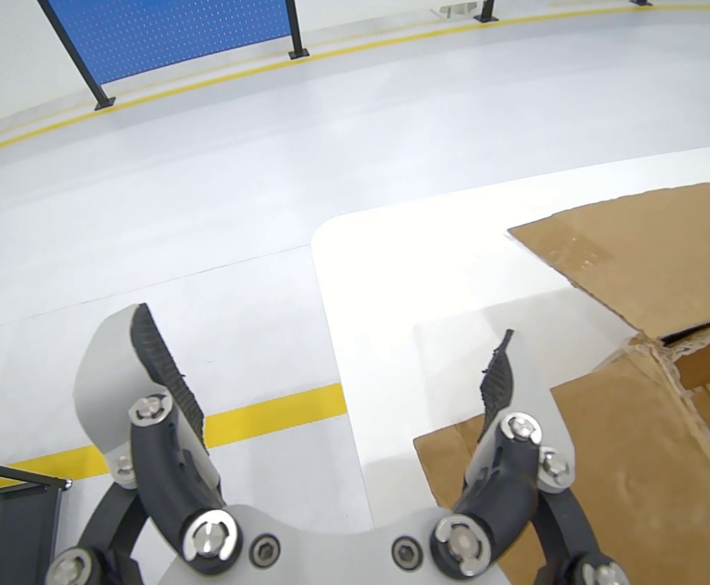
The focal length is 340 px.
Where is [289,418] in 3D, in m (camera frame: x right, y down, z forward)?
(-0.190, 0.366, 0.951)

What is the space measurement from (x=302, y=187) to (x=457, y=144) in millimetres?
756

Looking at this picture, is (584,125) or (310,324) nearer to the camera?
(310,324)

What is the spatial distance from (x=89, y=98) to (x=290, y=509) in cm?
289.7

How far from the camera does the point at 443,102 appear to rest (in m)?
1.861

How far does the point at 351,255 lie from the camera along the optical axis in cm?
40.5

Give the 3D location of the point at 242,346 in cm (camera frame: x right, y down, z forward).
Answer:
(-37.1, 17.7, 108.9)

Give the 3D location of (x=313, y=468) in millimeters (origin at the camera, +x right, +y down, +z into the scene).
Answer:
(-111, 474, 872)

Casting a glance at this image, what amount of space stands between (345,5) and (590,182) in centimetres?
248.6

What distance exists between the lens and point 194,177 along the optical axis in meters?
1.635

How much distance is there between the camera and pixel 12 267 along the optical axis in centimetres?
135.7

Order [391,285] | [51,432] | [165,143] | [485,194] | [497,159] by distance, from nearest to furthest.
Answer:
[391,285]
[485,194]
[51,432]
[497,159]
[165,143]

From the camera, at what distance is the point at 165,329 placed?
1139 mm

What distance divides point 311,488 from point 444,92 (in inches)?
79.94

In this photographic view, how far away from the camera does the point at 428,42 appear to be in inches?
91.30

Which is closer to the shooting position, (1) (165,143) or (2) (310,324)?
(2) (310,324)

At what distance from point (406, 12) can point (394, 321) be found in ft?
9.190

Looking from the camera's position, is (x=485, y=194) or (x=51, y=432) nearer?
(x=485, y=194)

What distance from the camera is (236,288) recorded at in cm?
122.8

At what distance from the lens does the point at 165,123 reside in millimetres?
1969

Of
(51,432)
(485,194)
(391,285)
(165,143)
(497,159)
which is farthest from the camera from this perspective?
(165,143)

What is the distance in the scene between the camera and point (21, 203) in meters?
1.630

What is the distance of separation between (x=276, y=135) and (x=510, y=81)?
133.8cm
